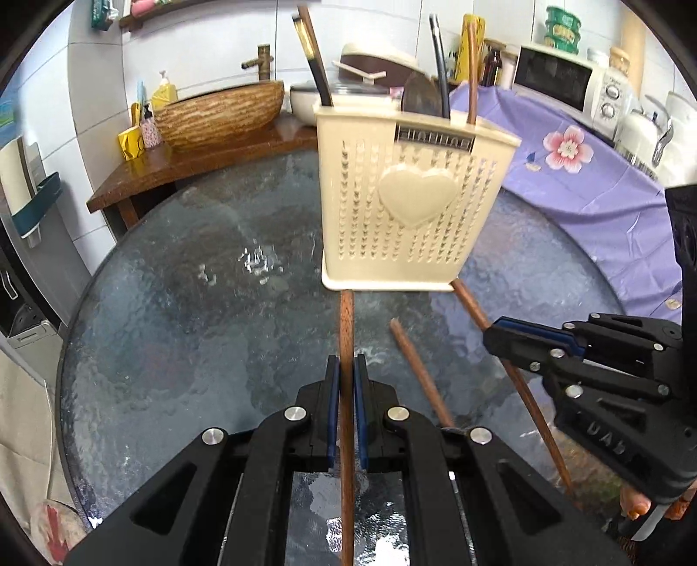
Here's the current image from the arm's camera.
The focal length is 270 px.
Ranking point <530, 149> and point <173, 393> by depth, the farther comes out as point <530, 149>.
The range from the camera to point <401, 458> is 6.5 cm.
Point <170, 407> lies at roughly 15.8 cm from the camera.
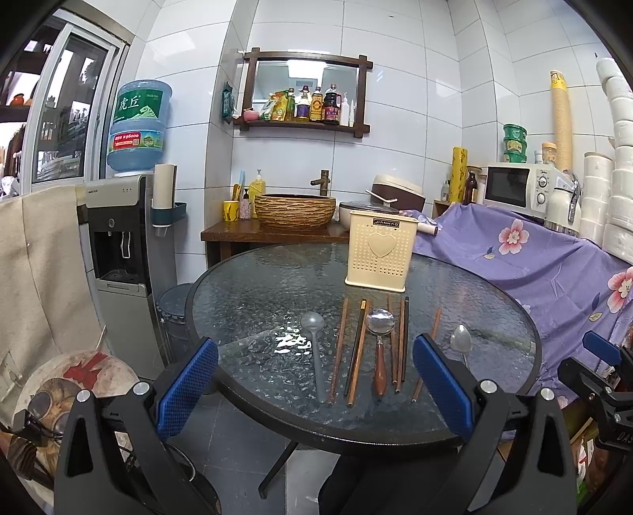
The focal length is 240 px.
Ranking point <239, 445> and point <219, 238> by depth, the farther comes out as point <219, 238>.
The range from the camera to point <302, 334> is 34.4 cm.
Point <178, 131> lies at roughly 83.6 cm from the camera.
